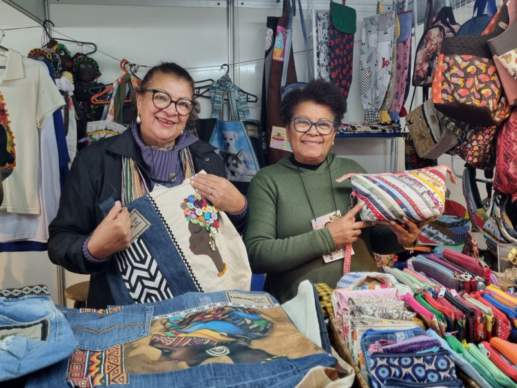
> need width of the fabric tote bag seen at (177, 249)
32 cm
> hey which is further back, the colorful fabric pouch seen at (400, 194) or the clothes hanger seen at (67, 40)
the clothes hanger
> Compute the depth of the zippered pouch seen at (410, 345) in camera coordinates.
124 cm
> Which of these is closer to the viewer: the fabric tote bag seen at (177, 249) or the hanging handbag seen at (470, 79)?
the fabric tote bag
